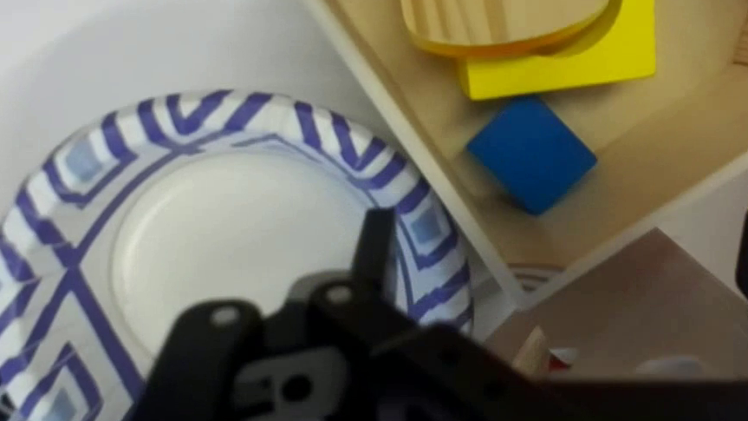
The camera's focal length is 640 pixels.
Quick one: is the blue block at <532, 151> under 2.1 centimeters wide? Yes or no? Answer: no
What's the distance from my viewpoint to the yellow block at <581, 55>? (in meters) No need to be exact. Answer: about 0.20 meters
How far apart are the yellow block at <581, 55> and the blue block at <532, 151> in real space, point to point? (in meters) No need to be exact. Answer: about 0.03 meters
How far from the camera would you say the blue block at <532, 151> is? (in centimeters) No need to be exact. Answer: about 21 centimeters
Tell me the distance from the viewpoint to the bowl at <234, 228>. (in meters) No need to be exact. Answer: about 0.22 meters
